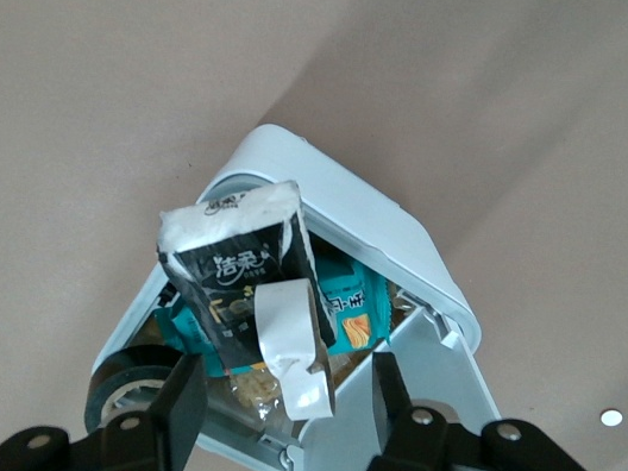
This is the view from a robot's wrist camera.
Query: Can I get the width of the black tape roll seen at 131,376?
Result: 2.7cm
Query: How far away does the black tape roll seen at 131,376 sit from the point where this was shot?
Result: 20.6cm
